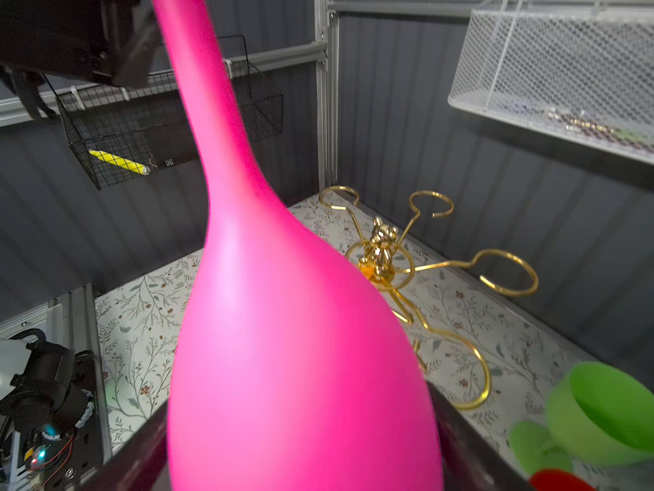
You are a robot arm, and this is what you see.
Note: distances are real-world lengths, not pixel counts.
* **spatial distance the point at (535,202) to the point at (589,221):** 2.9 in
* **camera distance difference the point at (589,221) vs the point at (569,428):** 5.4 in
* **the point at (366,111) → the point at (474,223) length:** 14.7 in
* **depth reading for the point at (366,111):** 28.6 in
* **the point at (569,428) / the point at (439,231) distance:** 17.3 in
